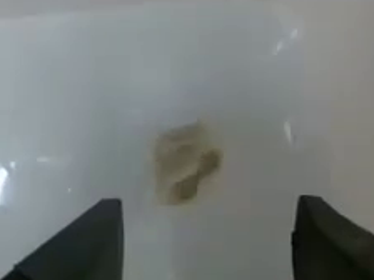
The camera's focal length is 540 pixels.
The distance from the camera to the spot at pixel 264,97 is 196 mm.
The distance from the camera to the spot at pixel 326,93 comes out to 194 mm.
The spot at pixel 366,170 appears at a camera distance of 175 mm.
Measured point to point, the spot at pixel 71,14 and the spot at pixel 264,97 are 74 mm apart.
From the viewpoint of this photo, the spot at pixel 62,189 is 182 mm away.
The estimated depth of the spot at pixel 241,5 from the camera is 195 mm.
